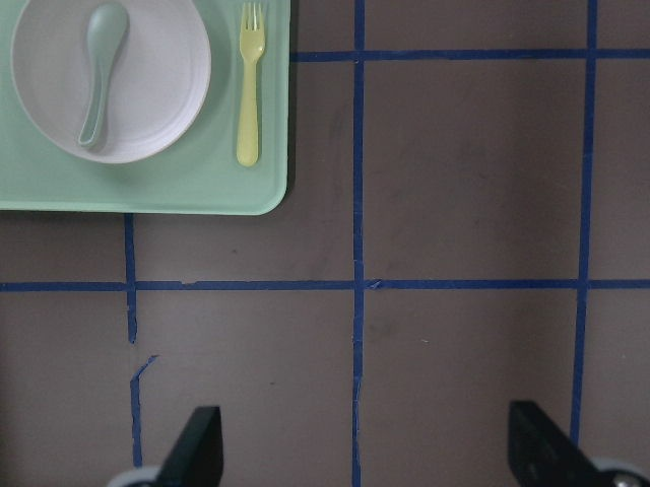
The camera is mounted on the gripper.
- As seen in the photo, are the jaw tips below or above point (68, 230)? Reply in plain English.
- The jaw tips appear below point (68, 230) in the photo.
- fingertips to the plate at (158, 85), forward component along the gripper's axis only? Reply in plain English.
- 34.0 centimeters or so.
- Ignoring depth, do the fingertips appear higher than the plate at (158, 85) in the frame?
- No.
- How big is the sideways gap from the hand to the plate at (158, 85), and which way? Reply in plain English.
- It comes to 18.7 centimeters left.
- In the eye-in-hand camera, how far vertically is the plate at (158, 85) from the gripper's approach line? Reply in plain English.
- A correction of 18.7 centimeters up.
